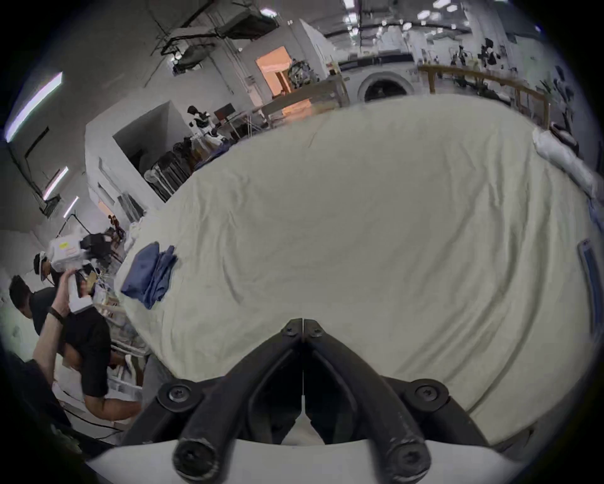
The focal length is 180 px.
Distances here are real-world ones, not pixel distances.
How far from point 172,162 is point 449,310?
216.50 inches

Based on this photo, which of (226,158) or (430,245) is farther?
(226,158)

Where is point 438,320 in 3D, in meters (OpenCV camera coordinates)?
(0.136, 0.078, 0.133)

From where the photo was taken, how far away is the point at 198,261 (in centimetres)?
34.7

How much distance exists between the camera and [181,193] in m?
0.833

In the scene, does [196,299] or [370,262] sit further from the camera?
[196,299]

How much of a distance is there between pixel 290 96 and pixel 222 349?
1.708 meters

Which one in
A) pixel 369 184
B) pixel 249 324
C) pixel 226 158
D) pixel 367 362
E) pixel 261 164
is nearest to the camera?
pixel 367 362

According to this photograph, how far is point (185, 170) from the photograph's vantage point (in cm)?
405.7

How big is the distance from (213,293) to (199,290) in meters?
0.044

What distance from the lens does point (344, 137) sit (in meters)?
0.443

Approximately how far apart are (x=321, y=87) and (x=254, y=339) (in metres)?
1.672

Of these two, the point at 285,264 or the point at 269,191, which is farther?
the point at 269,191

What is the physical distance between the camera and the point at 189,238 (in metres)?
0.429

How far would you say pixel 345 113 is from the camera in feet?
2.087

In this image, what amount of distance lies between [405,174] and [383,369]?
294 mm

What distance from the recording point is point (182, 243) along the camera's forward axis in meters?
0.433

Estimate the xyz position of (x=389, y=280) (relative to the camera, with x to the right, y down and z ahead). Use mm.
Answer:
(98, 43, 181)

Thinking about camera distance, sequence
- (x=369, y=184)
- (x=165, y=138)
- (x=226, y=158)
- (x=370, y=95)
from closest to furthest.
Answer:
(x=369, y=184) < (x=226, y=158) < (x=370, y=95) < (x=165, y=138)

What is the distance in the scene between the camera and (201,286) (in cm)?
29.4

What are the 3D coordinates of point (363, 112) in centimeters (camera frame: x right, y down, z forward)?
(24.4, -50.8, 55.9)

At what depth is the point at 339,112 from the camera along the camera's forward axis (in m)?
0.684

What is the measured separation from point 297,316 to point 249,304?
0.077 m
